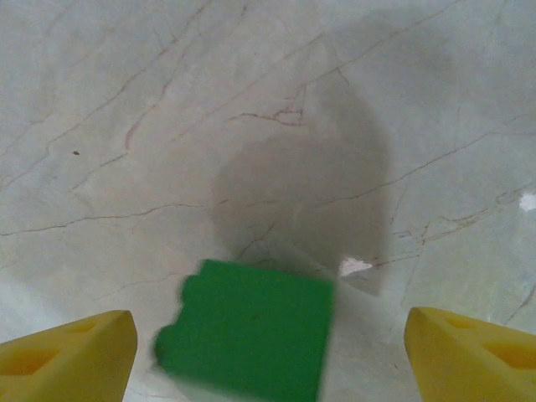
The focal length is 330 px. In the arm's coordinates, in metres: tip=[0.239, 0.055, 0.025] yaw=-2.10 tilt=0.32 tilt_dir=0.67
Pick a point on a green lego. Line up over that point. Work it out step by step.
Green lego: at (246, 331)
Where the gripper would land: (269, 326)
Gap right in the image ≈ -0.004 m
Gap up in the image ≈ 0.005 m
Image right, in the arm's axes = (cos(yaw), sin(yaw)) = (cos(-2.10), sin(-2.10)) = (-0.505, -0.863)
Image up, in the arm's axes = (-sin(yaw), cos(yaw)) = (0.863, -0.505)
Move = gap right × image right + gap up × image up = -0.004 × (-0.505, -0.863) + 0.005 × (0.863, -0.505) = (0.006, 0.001) m
Goal = tip + move = (0.239, 0.055) + (0.006, 0.001) = (0.245, 0.056) m
Distance to move = √(0.006² + 0.001²) = 0.006 m
Lined up already (within 0.02 m)? 0.006 < 0.02, so yes
